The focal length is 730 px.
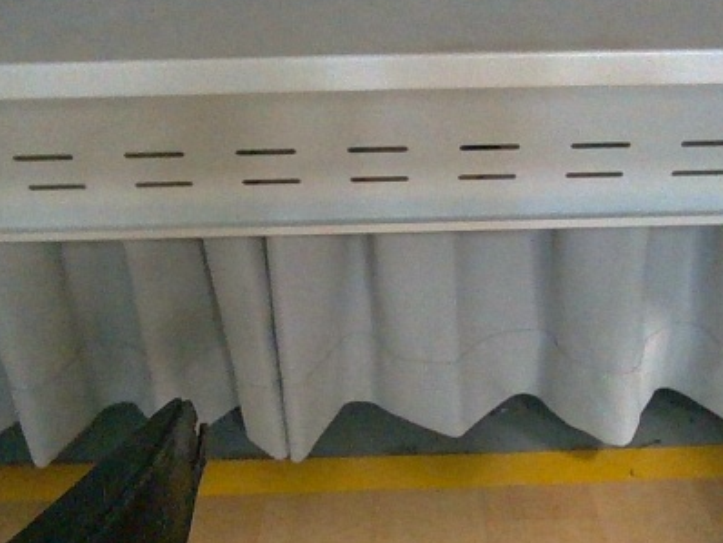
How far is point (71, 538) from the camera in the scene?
0.074 m

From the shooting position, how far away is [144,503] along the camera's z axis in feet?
0.277

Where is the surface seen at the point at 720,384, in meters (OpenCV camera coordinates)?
(0.342, 0.108, 0.673)

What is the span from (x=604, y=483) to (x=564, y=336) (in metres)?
0.161

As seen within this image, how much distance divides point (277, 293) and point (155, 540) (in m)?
0.553

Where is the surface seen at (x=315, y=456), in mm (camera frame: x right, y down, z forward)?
(-50, 202, 801)

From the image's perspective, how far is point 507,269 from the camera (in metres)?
0.728

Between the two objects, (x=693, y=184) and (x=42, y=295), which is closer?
(x=693, y=184)

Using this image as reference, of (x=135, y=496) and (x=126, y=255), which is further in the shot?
(x=126, y=255)

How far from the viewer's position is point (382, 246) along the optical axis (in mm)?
670

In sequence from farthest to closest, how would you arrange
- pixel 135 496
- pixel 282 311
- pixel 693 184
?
1. pixel 282 311
2. pixel 693 184
3. pixel 135 496

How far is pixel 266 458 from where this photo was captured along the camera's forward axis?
801mm

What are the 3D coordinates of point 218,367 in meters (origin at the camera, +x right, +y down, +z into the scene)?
(-0.143, 0.097, 0.741)

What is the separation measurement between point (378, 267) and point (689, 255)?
1.062ft

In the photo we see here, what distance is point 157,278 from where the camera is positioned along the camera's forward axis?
70.0 cm

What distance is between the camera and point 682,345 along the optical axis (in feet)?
2.366

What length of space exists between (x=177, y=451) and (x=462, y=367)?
657 mm

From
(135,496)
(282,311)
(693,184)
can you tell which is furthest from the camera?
(282,311)

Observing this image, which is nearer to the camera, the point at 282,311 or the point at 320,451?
the point at 282,311

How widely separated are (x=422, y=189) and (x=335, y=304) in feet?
0.551

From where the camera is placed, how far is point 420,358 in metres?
0.734

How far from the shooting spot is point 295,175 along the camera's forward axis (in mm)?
536
